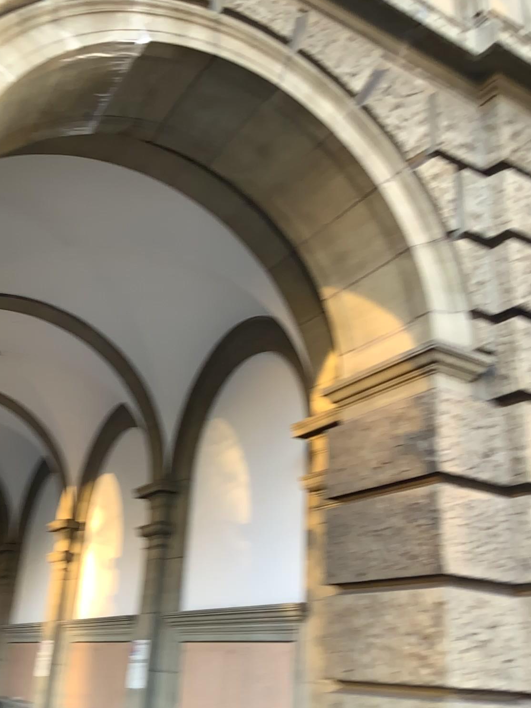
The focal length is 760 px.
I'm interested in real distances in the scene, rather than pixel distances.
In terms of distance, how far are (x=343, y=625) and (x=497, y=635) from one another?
2.90ft

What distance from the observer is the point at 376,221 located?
4.59 metres

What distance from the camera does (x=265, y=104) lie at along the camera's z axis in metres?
4.36

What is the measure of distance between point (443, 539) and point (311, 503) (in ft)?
4.00

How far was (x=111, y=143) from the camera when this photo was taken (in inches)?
176

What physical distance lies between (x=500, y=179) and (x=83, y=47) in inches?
102

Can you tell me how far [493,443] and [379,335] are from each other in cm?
95

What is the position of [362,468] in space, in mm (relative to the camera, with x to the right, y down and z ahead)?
(564, 669, 4445)

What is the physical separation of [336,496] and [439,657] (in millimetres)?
1224

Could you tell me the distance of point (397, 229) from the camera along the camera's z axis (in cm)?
446

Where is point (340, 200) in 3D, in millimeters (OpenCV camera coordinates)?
(461, -945, 4678)

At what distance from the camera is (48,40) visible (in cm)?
341

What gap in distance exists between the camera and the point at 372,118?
448 centimetres

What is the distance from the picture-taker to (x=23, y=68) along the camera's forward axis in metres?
3.31

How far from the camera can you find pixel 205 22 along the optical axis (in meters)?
4.00

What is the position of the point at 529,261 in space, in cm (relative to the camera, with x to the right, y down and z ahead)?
(156, -55, 452)

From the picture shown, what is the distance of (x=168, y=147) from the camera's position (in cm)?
472
